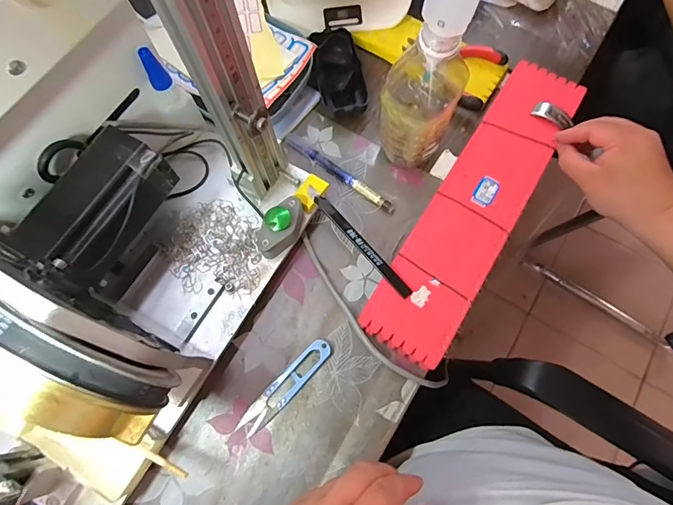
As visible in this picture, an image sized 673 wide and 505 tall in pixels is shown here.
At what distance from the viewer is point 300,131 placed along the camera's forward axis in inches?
18.32

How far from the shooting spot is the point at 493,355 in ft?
3.424

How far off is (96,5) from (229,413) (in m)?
0.324

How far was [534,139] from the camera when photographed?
16.89 inches

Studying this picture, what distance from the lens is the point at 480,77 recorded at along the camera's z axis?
466 mm

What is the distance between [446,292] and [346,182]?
0.153 meters

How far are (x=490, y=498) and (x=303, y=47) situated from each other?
0.454 metres

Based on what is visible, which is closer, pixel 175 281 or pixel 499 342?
pixel 175 281

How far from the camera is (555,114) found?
1.415 feet

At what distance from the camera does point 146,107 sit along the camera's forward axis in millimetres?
392

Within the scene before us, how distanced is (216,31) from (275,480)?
1.128 ft

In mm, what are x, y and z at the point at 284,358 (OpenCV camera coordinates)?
(-47, 97, 395)

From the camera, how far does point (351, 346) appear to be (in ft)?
1.300

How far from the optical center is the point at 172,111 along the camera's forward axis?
1.329 ft

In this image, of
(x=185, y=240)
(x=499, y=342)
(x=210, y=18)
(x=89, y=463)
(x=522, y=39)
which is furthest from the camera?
(x=499, y=342)

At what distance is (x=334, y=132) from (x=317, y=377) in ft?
0.858

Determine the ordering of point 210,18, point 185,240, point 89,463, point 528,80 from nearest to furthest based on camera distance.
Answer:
point 210,18
point 89,463
point 185,240
point 528,80

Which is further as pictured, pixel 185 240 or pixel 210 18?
pixel 185 240

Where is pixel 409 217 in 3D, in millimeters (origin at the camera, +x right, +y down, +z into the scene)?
(75, -36, 431)

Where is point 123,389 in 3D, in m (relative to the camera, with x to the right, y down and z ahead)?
(-0.109, 0.070, 0.225)

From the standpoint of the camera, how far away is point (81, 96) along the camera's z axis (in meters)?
0.344

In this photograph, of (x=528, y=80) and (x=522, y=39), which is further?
(x=522, y=39)
